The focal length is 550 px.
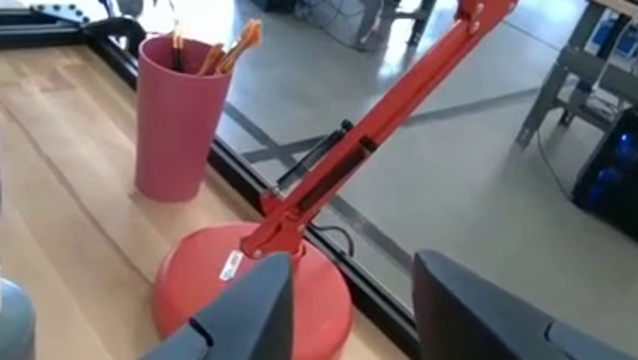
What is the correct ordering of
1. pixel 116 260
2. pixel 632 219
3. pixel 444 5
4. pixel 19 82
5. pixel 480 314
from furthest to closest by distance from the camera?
pixel 444 5 → pixel 632 219 → pixel 19 82 → pixel 116 260 → pixel 480 314

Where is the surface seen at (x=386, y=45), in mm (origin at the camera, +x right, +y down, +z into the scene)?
(449, -904, 3740)

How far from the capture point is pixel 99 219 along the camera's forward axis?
17.88 inches

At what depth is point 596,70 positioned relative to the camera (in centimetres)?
260.6

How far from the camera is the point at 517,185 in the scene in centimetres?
256.6

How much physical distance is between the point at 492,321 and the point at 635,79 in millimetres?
2804

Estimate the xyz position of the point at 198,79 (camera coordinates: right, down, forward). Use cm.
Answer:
(-9.2, -7.7, 42.4)

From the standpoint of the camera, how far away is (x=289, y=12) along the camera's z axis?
3672mm

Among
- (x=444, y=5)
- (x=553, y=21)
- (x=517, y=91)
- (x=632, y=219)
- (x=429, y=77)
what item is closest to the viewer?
(x=429, y=77)

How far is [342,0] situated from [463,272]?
12.152ft

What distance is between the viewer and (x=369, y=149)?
38.2 centimetres

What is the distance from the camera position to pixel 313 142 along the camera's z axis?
7.896ft

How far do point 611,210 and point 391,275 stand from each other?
1.248m

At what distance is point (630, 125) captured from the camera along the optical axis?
92.02 inches

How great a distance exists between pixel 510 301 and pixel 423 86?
317mm

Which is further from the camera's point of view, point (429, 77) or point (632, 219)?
point (632, 219)

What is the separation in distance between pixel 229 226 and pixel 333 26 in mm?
3318

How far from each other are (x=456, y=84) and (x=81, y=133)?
3.127 metres

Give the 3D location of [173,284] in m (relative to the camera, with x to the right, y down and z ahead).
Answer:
(-0.102, 0.072, 0.386)

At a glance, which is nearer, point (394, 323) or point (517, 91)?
point (394, 323)

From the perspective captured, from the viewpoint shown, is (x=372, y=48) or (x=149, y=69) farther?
(x=372, y=48)

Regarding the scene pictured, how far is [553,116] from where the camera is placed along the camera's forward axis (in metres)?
3.297

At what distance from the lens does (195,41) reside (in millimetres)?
474
